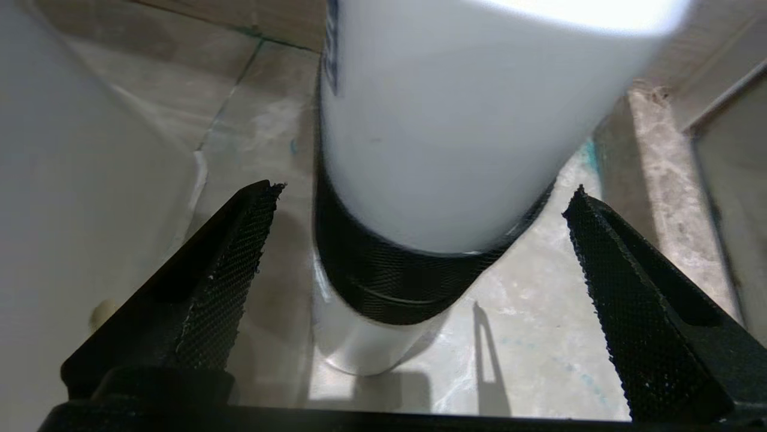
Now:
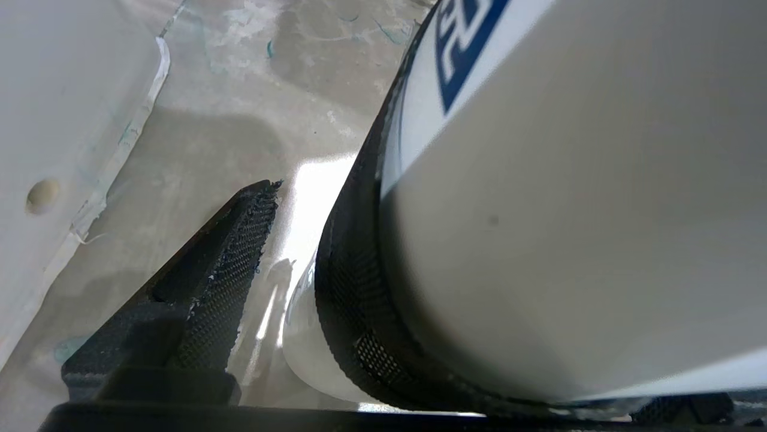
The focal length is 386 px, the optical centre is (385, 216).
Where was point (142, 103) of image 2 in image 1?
[185, 212]
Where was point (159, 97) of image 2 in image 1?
[198, 204]
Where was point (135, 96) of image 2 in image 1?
[178, 209]
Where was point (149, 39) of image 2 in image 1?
[186, 153]
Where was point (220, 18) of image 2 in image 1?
[249, 125]
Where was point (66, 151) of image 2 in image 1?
[121, 271]
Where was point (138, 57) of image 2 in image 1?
[179, 176]
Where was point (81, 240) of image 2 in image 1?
hidden
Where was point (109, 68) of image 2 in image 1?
[155, 192]
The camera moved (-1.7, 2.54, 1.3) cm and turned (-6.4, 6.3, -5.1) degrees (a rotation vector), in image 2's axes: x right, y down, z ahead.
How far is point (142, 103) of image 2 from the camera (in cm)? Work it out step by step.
In image 1: (185, 212)
Lens distortion: small
Without the rotation = (185, 212) rotated by (6.4, -6.3, 5.1) degrees = (128, 146)
Parallax in y = 146 − 103 = 43 px
Pixels from centre = 146 − 216 = -70 px
Depth = (focal length × move down − pixels from centre × move ahead) / parallax = (386 × 2.54 − (-70) × 1.3) / 43 = (980.44 − (-91)) / 43 = 1071.44 / 43 = 24.9 cm
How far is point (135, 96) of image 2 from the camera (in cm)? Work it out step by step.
In image 1: (178, 209)
Lens distortion: small
Without the rotation = (178, 209) rotated by (6.4, -6.3, 5.1) degrees = (120, 142)
Parallax in y = 142 − 96 = 46 px
Pixels from centre = 142 − 216 = -74 px
Depth = (focal length × move down − pixels from centre × move ahead) / parallax = (386 × 2.54 − (-74) × 1.3) / 46 = (980.44 − (-96.2)) / 46 = 1076.64 / 46 = 23.4 cm
